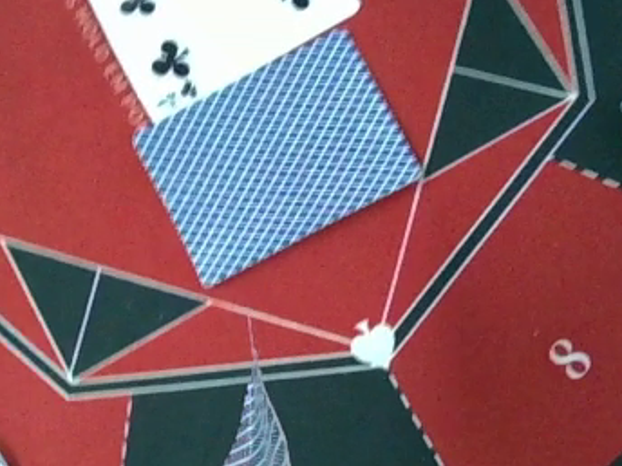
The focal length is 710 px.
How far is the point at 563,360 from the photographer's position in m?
0.235

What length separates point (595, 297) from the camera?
23.8cm

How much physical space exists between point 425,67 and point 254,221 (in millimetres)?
80

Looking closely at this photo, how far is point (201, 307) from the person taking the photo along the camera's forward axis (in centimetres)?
24.9

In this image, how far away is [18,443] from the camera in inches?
9.77

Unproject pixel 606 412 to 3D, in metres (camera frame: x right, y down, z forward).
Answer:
(0.097, 0.059, 0.232)

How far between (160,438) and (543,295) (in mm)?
141

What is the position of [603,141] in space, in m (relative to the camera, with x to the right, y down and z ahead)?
(0.098, -0.030, 0.244)

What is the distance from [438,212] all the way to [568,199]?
43 mm

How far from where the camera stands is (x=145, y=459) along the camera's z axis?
24.3 centimetres

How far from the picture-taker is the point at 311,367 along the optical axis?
0.795ft

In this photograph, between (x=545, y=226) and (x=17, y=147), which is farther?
(x=17, y=147)

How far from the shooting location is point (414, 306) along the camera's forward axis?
9.53 inches

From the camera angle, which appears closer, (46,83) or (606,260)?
(606,260)

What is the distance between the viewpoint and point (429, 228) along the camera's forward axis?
0.245 m

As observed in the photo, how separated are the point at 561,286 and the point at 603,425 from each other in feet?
0.156

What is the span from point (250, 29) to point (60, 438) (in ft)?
0.532

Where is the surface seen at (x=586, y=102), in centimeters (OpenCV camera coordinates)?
(9.3, -4.4, 24.7)

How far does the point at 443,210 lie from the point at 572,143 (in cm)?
4.8

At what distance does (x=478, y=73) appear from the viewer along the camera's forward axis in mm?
251

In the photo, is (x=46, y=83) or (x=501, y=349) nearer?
(x=501, y=349)
